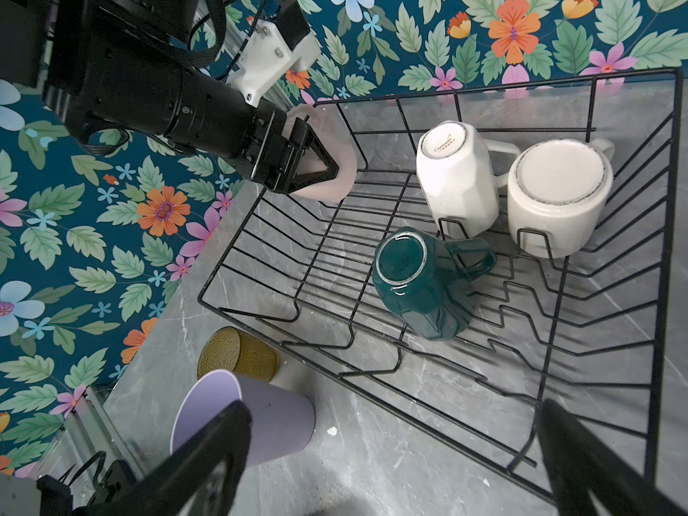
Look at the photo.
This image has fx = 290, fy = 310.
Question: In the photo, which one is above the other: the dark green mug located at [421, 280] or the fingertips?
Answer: the dark green mug located at [421, 280]

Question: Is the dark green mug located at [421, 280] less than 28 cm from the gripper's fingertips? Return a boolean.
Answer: true

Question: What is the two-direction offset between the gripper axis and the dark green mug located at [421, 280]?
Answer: 2.8 cm to the right, 3.6 cm down

